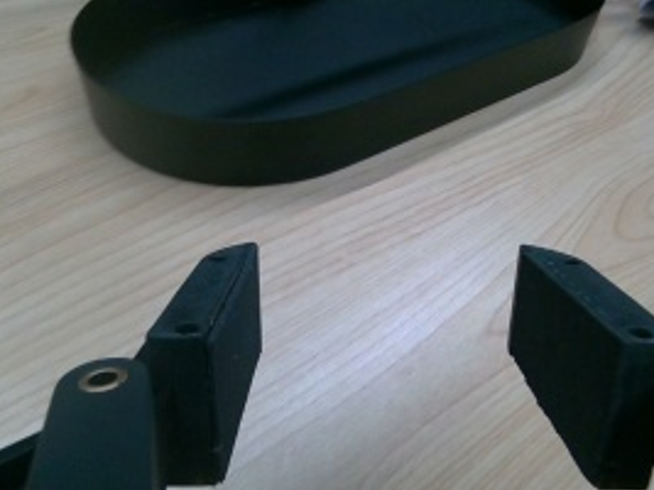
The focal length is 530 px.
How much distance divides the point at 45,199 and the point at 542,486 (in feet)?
0.631

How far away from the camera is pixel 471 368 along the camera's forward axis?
15.9 cm

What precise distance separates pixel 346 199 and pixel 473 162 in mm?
62

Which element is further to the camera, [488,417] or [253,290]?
[488,417]

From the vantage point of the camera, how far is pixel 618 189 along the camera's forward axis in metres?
0.221

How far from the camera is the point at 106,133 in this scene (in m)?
0.220

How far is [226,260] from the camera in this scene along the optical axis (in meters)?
0.093

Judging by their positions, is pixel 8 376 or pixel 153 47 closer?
pixel 8 376

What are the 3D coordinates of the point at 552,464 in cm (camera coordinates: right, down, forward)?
(6.1, 5.9, 14.0)

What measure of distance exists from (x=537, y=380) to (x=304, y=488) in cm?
7.1

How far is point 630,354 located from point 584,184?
0.173m

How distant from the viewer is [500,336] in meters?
0.168

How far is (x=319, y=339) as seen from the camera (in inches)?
6.46

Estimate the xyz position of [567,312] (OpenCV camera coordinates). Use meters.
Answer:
(0.037, 0.010, 0.081)

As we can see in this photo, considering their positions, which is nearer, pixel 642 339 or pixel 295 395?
pixel 642 339

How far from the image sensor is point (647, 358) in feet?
0.221

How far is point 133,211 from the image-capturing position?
0.653 feet
